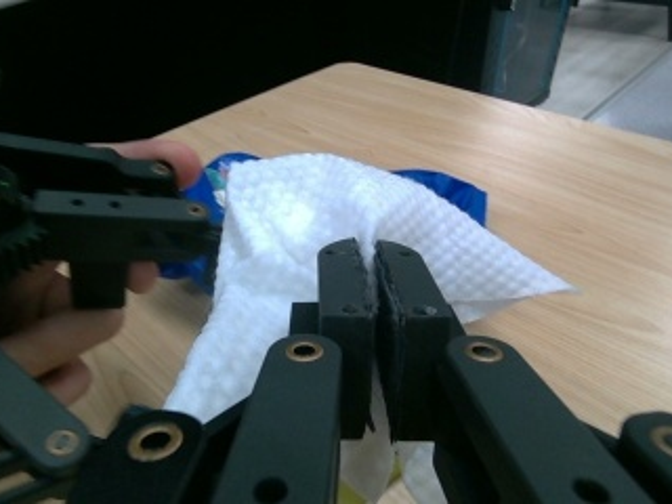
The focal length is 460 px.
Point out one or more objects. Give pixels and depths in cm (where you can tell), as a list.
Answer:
- blue plastic wipes packet [452, 190]
- white textured wet wipe [305, 225]: 10.9 cm

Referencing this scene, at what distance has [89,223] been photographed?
0.129 metres

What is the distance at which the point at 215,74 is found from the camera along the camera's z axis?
1025 mm

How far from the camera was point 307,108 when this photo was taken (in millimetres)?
522

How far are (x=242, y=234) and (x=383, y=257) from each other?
36 mm

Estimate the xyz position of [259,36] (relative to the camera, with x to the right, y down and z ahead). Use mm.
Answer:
(-189, -530, 1115)

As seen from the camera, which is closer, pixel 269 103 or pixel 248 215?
pixel 248 215

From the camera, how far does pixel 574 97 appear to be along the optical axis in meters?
2.083

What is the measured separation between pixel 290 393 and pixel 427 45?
148.1 cm

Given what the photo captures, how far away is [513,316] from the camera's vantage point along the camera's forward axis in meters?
0.272

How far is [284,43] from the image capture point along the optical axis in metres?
1.193

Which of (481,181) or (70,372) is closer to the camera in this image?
(70,372)

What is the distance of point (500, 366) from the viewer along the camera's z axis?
6.6 cm

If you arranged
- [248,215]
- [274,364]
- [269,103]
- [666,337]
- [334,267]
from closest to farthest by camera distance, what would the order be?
[274,364] → [334,267] → [248,215] → [666,337] → [269,103]

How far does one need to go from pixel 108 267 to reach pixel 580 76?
2650mm

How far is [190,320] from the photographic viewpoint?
0.283 meters

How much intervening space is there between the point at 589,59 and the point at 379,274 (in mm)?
2909

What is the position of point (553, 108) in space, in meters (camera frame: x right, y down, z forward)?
(0.955, -0.632, 2.013)
